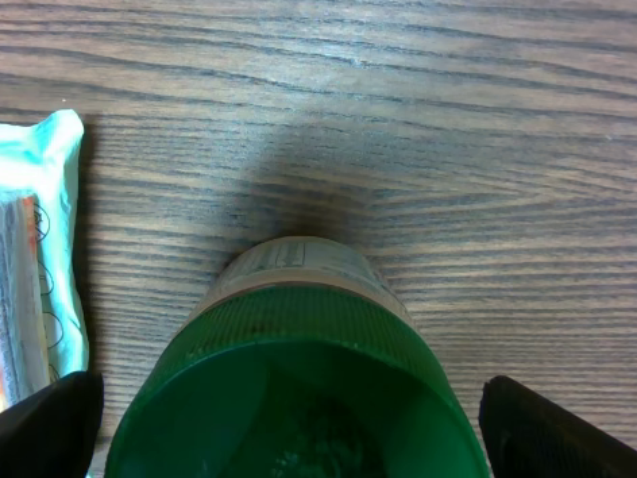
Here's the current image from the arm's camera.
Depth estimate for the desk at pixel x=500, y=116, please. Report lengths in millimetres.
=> 144
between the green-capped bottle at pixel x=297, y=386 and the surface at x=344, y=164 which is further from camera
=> surface at x=344, y=164
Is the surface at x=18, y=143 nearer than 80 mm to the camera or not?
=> No.
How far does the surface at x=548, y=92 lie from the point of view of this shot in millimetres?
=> 143
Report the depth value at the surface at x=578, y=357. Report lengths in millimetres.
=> 159
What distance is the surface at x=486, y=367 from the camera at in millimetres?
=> 159
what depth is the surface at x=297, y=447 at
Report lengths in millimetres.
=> 75
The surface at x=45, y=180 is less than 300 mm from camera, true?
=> Yes.
